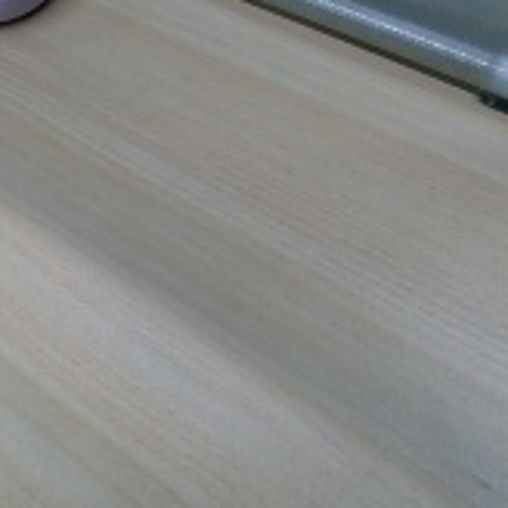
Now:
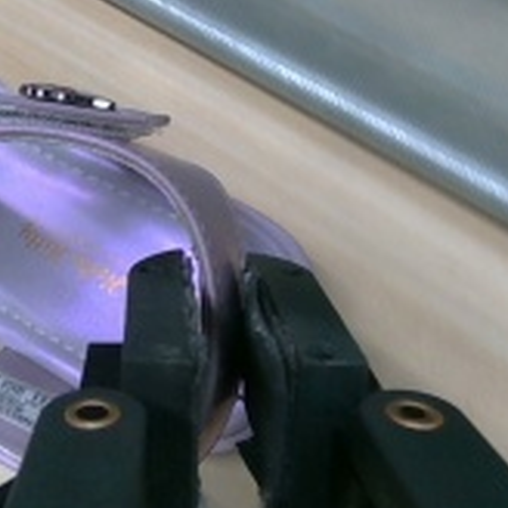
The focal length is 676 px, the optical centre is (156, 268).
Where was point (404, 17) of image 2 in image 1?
out of view
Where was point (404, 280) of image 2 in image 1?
[153, 21]
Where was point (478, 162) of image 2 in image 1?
out of view
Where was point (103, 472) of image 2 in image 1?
on the gripper
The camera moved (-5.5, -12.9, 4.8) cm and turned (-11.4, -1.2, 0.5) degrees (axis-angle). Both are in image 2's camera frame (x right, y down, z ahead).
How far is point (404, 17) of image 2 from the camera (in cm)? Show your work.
Match in image 1: out of view, so can't triangulate
Depth ≈ 18.0 cm
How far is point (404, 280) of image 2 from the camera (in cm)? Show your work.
Match in image 1: (153, 21)
Lens distortion: small
Without the rotation = (153, 21) rotated by (11.4, 1.2, -0.5) degrees = (165, -146)
Disparity in y = -146 - 280 = -426 px
Pixels from centre = -146 - 268 = -414 px
Depth = (focal length · move down - pixels from centre · move ahead) / disparity = (676 · (-12.9) - (-414) · 4.8) / (-426) = (-8720.4 - (-1987.2)) / (-426) = -6733.2 / (-426) = 15.8 cm
